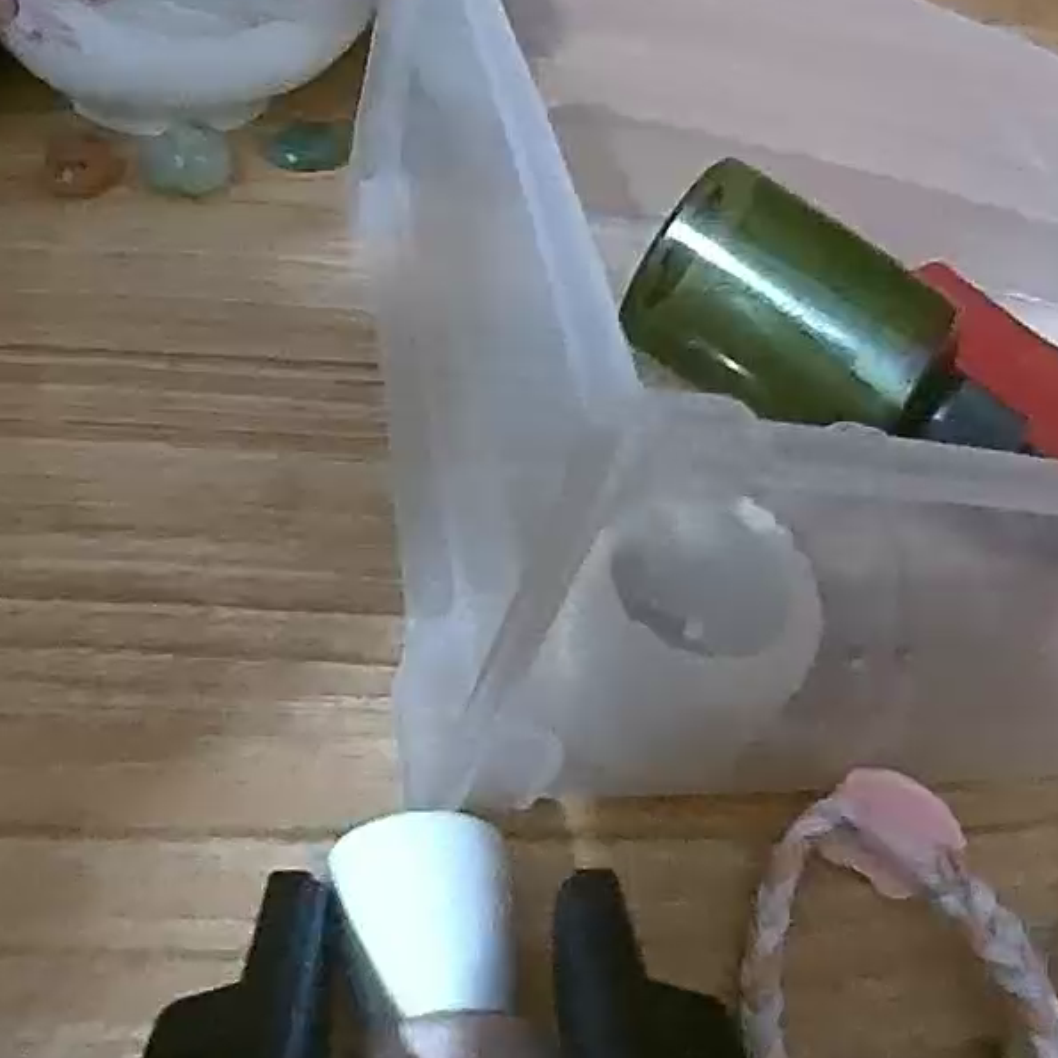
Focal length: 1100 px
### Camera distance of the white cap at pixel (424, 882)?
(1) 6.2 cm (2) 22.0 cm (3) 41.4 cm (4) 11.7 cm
(4) 11.7 cm

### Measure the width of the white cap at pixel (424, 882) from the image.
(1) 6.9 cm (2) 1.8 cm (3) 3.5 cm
(2) 1.8 cm

